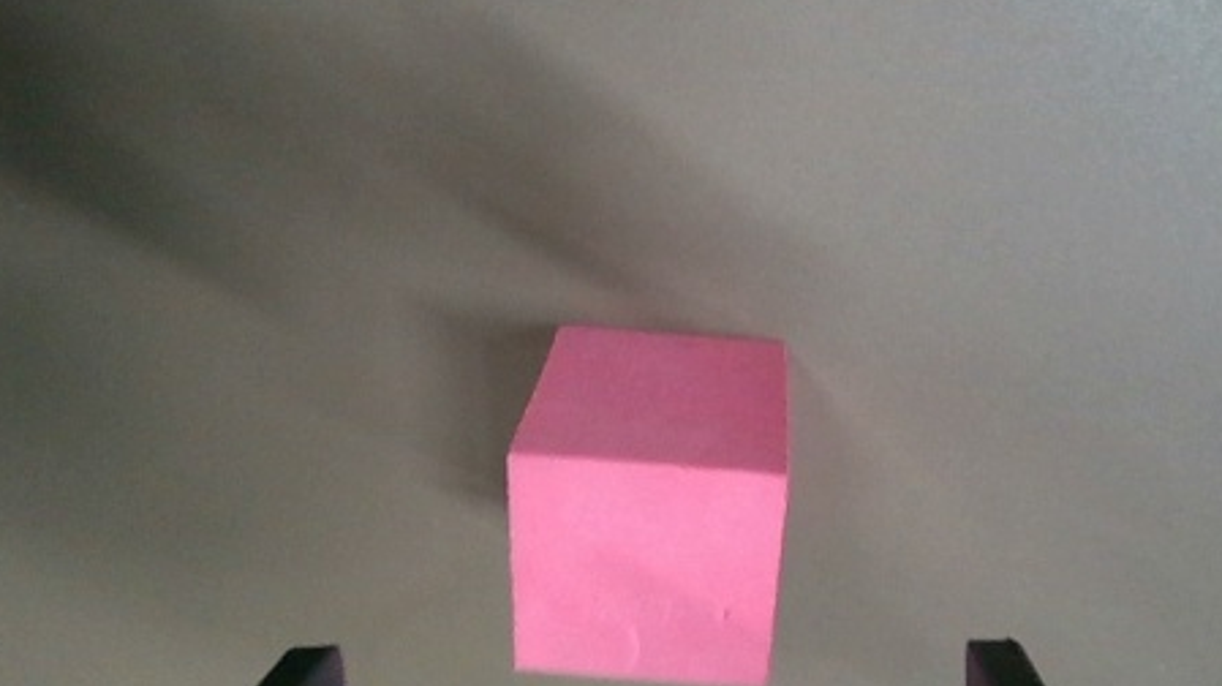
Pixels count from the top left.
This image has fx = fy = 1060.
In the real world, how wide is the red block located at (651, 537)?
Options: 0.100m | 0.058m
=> 0.058m
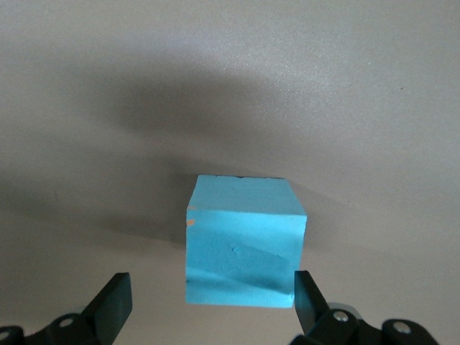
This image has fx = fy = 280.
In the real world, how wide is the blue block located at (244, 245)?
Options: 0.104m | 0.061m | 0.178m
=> 0.061m
